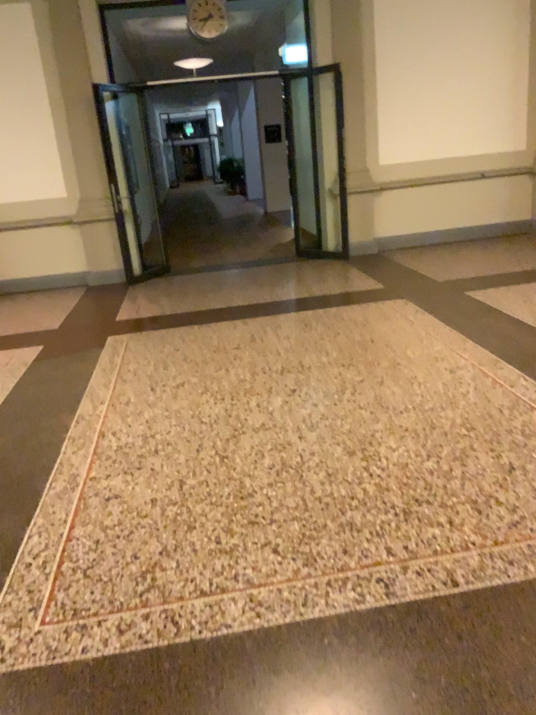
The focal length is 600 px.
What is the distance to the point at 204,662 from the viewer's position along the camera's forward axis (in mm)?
1783

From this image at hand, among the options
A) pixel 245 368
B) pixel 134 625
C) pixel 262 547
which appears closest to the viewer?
pixel 134 625

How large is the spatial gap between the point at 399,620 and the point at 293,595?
0.36 meters

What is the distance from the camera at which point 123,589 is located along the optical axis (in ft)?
6.97

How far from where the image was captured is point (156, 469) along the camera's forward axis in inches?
115

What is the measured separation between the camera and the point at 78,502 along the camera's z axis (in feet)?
8.87

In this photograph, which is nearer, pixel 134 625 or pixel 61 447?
pixel 134 625

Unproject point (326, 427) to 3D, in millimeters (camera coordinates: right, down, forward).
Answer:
(319, 414, 3191)

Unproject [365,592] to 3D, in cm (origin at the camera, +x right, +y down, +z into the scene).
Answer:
(33, 81, 200)

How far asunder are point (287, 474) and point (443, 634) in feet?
3.56

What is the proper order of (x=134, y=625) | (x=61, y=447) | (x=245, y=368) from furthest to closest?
1. (x=245, y=368)
2. (x=61, y=447)
3. (x=134, y=625)

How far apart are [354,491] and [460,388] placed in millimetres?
1277

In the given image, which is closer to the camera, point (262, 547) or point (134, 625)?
point (134, 625)

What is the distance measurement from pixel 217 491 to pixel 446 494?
38.9 inches

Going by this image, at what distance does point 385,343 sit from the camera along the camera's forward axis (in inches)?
173

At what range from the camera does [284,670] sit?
1.73 meters

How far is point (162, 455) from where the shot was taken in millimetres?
3062

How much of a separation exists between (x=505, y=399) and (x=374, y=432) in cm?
82

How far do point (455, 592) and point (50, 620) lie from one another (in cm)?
135

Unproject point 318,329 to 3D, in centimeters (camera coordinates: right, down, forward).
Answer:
(41, -16, 481)

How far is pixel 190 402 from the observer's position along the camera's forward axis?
368cm

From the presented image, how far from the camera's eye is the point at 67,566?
7.44 feet
